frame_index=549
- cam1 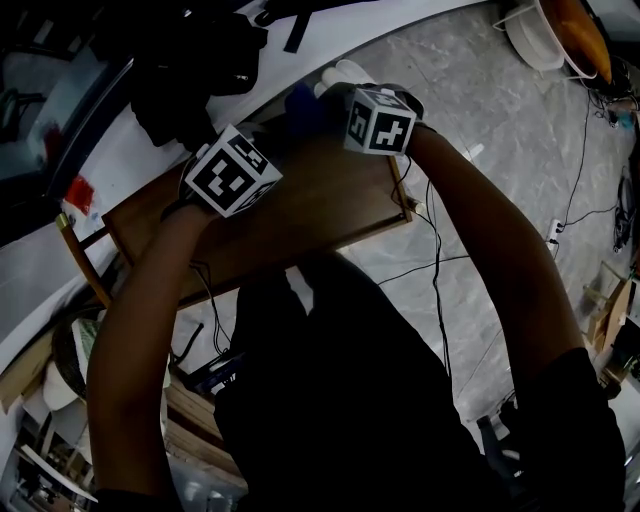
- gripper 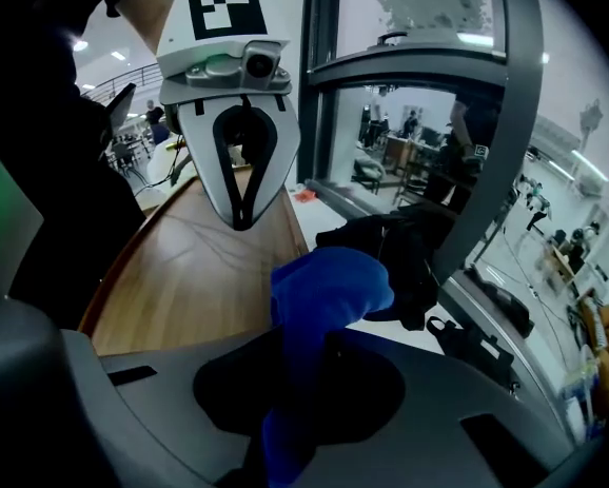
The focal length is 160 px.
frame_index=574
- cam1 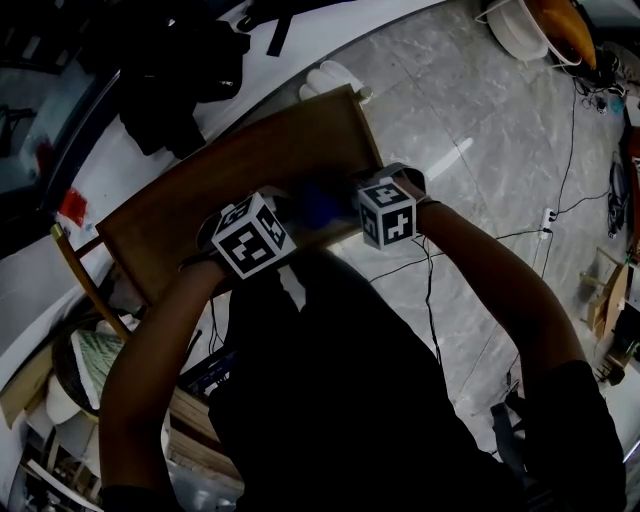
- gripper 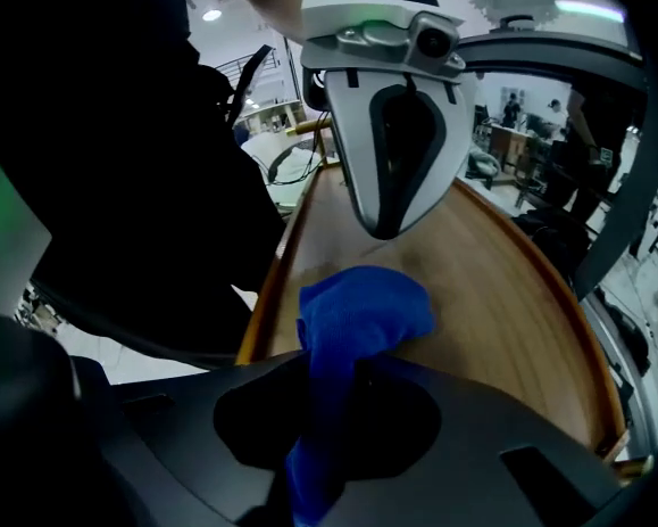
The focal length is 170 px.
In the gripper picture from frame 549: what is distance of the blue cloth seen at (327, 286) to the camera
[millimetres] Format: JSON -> {"estimate_mm": 102}
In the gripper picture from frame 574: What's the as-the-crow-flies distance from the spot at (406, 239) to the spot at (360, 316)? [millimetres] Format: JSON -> {"estimate_mm": 135}
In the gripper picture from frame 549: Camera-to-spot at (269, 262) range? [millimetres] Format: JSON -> {"estimate_mm": 176}
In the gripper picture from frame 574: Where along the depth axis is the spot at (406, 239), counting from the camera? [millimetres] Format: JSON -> {"estimate_mm": 193}
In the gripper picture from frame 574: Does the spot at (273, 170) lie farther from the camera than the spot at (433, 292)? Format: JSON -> {"estimate": true}
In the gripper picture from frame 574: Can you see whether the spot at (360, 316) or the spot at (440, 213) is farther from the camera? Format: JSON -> {"estimate": "spot at (440, 213)"}
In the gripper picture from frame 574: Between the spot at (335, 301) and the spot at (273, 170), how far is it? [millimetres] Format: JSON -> {"estimate_mm": 1190}
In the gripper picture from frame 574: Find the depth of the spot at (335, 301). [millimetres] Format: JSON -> {"estimate_mm": 109}
